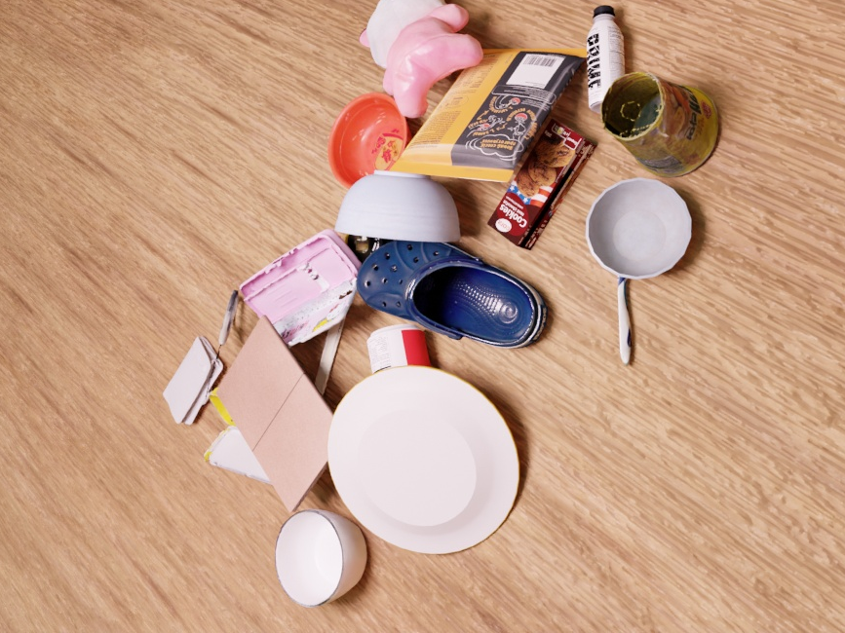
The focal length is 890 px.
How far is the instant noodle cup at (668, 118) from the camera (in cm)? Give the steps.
Edge pixels: (602, 121), (719, 121)
Physical size ≈ 11.9 cm
Apparent size = 719 − 602 = 117 px
Distance = focal length × physical size / apparent size = 890 × 11.9 / 117 = 90.5 cm
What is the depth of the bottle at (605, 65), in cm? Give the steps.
Edge pixels: (595, 8), (600, 111)
Physical size ≈ 11.5 cm
Apparent size = √((600 − 595)² + (111 − 8)²) = 103 px
Distance = focal length × physical size / apparent size = 890 × 11.5 / 103 = 99.4 cm
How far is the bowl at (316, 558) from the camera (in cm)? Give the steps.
Edge pixels: (319, 509), (319, 605)
Physical size ≈ 12.0 cm
Apparent size = 605 − 509 = 96 px
Distance = focal length × physical size / apparent size = 890 × 12.0 / 96 = 111.2 cm
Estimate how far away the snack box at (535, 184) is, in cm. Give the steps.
Edge pixels: (573, 130), (506, 238)
Physical size ≈ 14.5 cm
Apparent size = √((573 − 506)² + (238 − 130)²) = 127 px
Distance = focal length × physical size / apparent size = 890 × 14.5 / 127 = 101.6 cm
